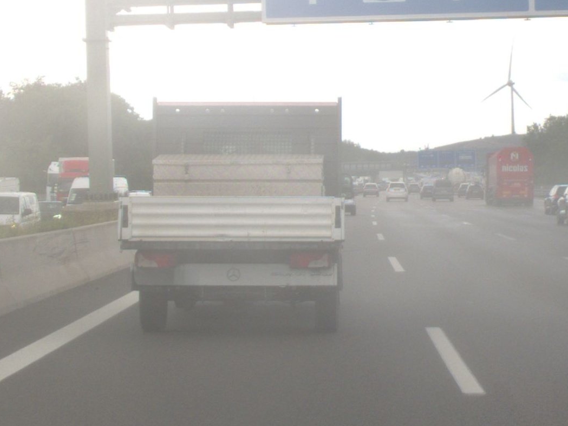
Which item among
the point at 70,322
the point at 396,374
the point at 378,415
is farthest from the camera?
the point at 70,322

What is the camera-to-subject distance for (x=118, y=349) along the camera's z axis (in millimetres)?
16605

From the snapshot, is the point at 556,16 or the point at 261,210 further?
the point at 556,16

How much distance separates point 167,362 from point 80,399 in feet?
9.13

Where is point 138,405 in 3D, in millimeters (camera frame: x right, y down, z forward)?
(-1000, 1317, 12804)

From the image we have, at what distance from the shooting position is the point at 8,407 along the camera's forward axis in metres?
12.7

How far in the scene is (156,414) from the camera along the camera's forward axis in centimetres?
1234

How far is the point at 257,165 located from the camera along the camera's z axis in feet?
57.5

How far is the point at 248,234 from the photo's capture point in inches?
611

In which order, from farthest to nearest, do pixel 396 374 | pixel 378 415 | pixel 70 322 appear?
pixel 70 322 > pixel 396 374 > pixel 378 415

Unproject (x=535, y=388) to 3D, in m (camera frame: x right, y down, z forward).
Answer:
(1.89, 1.31, 13.90)

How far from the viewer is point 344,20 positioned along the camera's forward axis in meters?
45.4

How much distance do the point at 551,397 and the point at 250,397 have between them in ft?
7.09

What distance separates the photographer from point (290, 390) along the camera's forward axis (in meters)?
13.8

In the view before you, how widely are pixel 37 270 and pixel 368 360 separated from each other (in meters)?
8.13

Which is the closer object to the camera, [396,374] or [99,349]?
[396,374]

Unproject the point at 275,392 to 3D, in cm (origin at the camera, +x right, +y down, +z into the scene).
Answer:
(-6, 131, 1357)

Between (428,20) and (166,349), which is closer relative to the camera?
(166,349)

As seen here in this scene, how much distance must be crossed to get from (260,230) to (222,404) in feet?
10.0

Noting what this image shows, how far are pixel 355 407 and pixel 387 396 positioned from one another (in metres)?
0.72

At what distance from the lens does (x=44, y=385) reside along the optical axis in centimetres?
1392

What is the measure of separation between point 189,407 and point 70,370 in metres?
2.84

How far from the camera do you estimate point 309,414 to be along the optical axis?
12.3m
